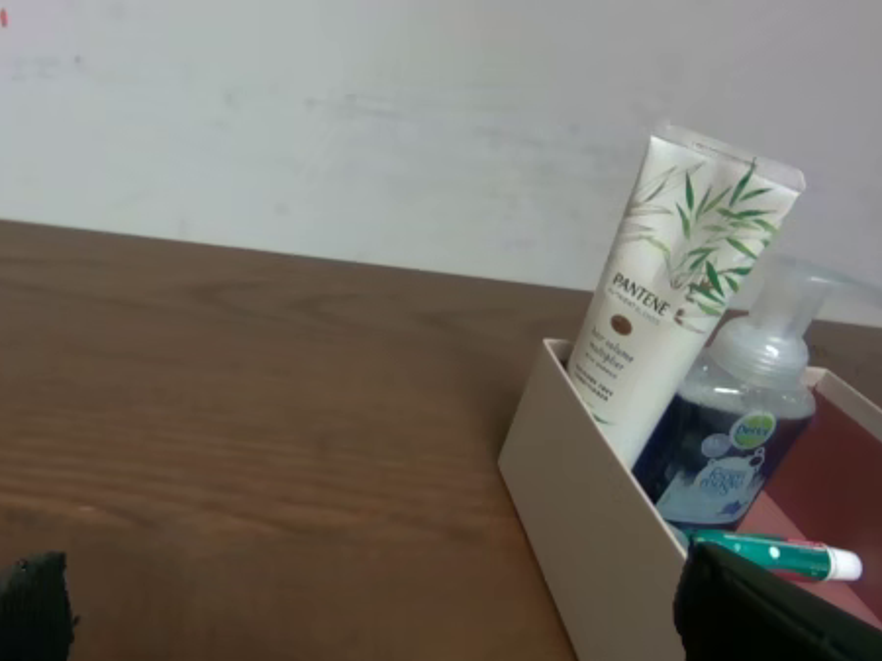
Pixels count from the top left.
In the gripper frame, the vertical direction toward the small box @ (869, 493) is down.
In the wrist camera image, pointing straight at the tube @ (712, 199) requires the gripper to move up.
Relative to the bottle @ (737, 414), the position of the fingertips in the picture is lower.
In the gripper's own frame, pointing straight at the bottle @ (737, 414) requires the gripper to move down.
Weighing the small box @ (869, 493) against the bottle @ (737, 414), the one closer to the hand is the bottle.
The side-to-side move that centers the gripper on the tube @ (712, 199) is 0.147 metres to the right.
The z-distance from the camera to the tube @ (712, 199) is 0.262 metres.
